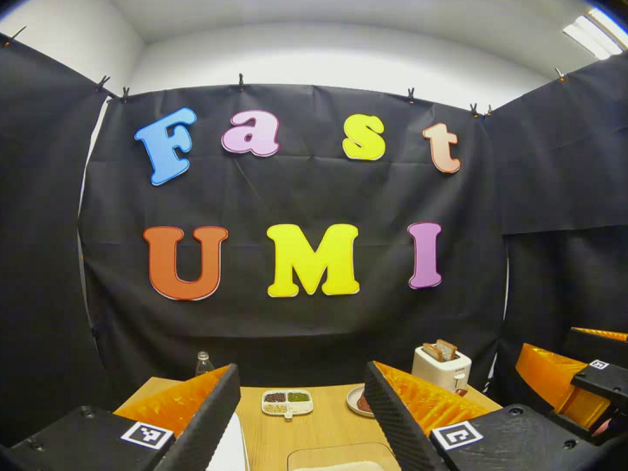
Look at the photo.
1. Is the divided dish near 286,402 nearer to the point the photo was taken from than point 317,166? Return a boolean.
true
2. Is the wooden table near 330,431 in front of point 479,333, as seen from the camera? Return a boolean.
true
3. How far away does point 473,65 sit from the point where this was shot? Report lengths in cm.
116 cm
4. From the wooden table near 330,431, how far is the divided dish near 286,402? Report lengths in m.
0.18 m
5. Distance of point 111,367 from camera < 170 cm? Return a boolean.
true
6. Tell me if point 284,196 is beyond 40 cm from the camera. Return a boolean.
true
